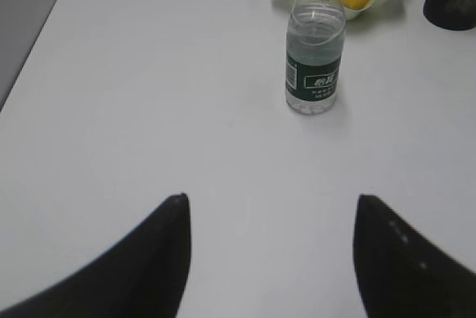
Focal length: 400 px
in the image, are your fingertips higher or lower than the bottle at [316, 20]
Lower.
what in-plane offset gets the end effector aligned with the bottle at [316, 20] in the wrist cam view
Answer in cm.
Right by 4.7 cm, up by 2.4 cm.
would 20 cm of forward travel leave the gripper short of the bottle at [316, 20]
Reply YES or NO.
YES.
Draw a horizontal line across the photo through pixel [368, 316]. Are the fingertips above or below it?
Above.
